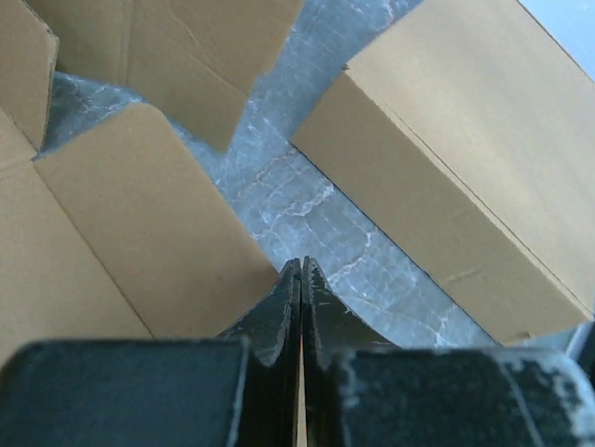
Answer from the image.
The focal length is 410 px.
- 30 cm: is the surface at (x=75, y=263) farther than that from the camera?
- No.
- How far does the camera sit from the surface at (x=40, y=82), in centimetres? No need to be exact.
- Around 15 cm.
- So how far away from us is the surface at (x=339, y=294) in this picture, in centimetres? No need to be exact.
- Around 21 cm.
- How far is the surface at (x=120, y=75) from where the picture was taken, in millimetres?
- Around 195 mm.
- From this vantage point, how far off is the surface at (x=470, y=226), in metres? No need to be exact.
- Around 0.20 m.
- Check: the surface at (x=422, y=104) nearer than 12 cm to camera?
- No.
